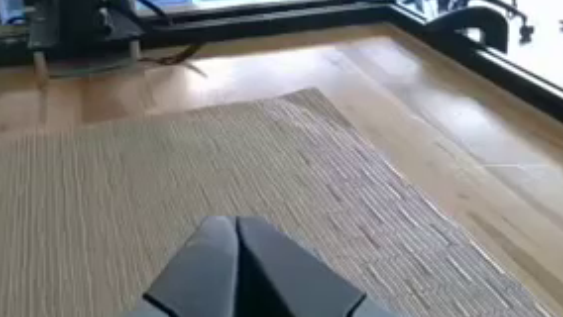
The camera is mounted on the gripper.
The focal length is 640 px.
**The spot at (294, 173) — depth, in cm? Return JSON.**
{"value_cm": 47.6}

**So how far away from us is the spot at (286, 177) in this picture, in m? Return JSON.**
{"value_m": 0.473}

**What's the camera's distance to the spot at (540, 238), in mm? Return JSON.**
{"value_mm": 409}

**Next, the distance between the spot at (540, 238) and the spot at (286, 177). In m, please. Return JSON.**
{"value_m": 0.164}

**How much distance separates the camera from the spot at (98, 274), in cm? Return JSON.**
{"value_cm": 36.6}

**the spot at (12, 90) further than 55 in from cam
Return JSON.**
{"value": false}

